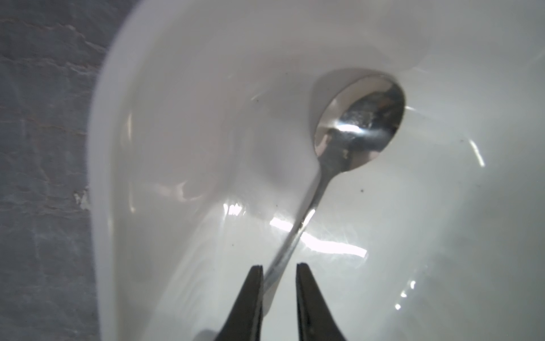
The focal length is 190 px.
Operator: Which of point (x=345, y=191) and the spoon near (x=360, y=118) is the camera farther from?
Robot: point (x=345, y=191)
Operator: how far away is point (x=222, y=314) from the camera in this shot
Robot: 5.8 inches
Operator: Depth estimate for point (x=83, y=202), please.
Robot: 4.9 inches
Operator: Am I right that point (x=310, y=125) is closer to the camera than point (x=348, y=243), or not?
Robot: yes
Operator: Say the depth of point (x=85, y=136).
Robot: 4.3 inches
